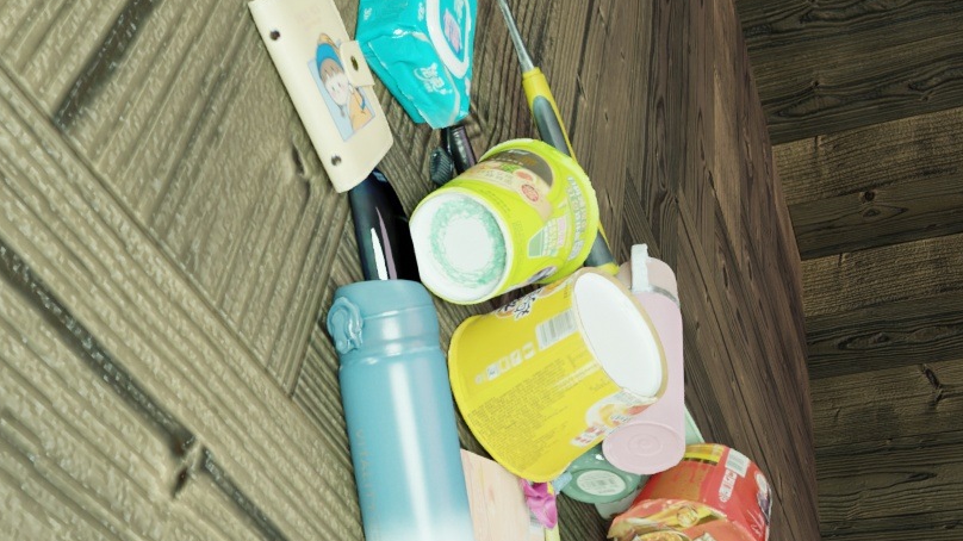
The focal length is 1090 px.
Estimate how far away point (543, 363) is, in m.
0.740
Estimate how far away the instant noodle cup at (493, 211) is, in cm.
77.9
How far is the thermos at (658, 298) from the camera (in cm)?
90.6
